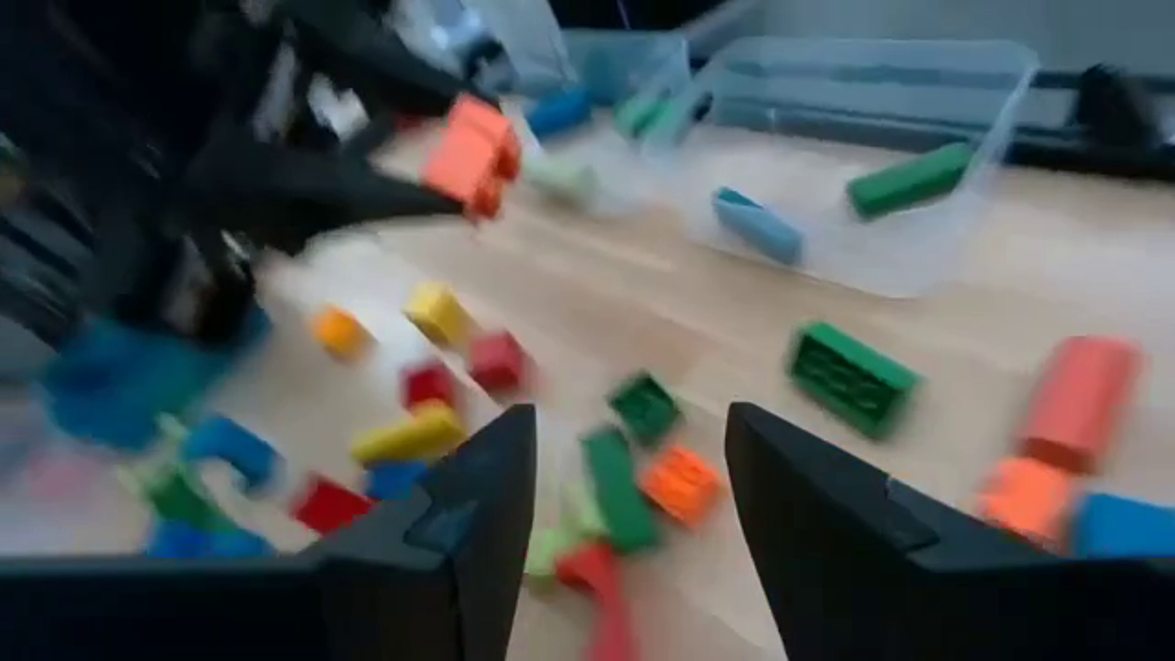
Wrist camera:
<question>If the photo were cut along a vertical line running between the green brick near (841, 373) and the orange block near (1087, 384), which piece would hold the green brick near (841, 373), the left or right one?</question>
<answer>left</answer>
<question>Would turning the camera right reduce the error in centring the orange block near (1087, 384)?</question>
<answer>yes</answer>
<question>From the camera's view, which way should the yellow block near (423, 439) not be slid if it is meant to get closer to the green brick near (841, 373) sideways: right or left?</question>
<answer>left</answer>
